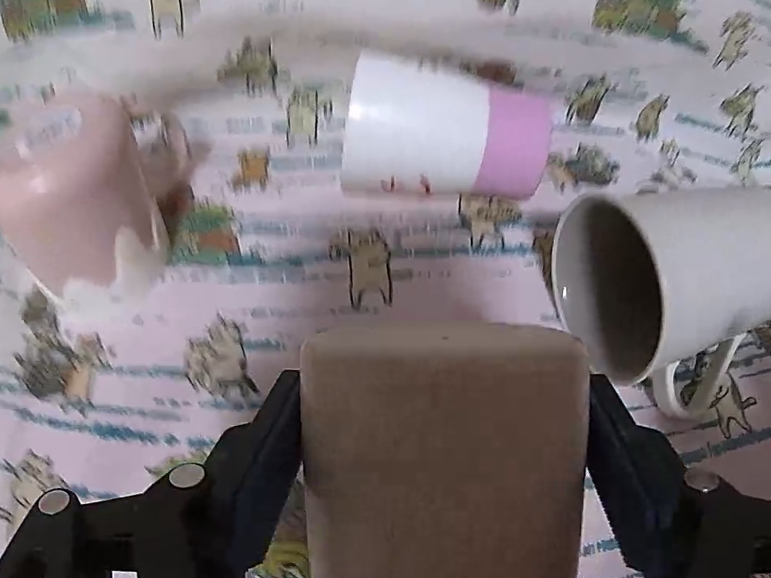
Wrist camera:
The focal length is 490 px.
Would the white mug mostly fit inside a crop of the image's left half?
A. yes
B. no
B.
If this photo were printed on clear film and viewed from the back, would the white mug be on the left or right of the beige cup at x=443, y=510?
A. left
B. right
A.
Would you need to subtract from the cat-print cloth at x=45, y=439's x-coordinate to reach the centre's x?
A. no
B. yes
A.
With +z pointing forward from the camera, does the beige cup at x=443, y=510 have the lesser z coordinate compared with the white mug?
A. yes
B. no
A.
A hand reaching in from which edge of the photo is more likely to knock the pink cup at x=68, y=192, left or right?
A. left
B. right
A.
